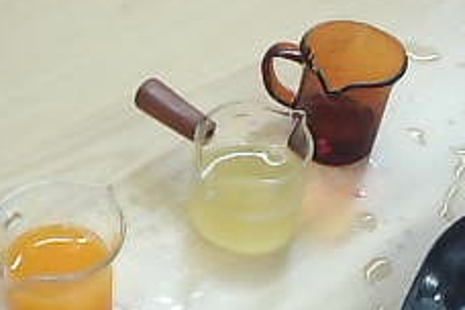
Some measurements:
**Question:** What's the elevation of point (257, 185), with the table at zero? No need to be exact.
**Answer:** approximately 3 centimeters

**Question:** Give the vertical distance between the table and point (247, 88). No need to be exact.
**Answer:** approximately 0 centimeters

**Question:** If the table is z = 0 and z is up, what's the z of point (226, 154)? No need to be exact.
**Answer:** approximately 3 centimeters

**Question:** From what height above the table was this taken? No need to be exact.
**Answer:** approximately 37 centimeters

